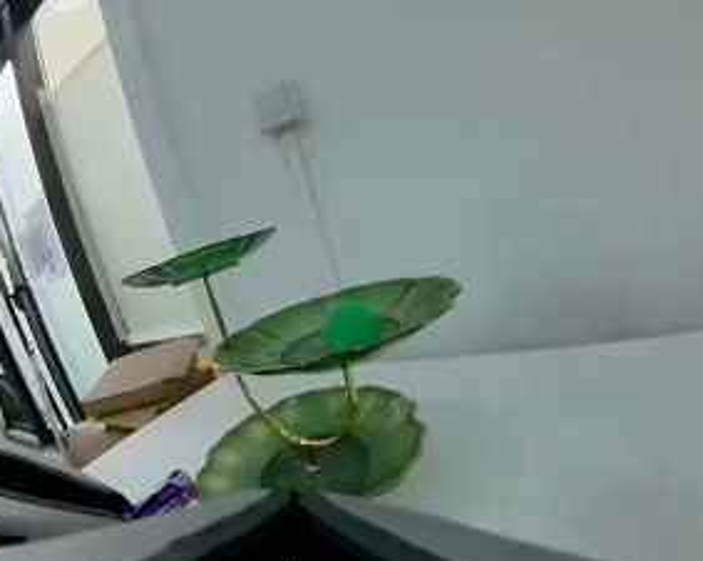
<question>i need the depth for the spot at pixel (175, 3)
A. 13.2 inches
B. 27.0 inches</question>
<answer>B.</answer>
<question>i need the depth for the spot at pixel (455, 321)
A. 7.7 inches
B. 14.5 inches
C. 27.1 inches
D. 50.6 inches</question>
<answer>C.</answer>
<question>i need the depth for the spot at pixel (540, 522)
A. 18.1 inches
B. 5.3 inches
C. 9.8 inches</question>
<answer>C.</answer>
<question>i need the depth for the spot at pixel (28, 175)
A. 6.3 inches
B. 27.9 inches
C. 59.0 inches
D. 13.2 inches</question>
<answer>C.</answer>
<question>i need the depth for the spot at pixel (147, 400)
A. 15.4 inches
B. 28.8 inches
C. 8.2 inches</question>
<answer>B.</answer>
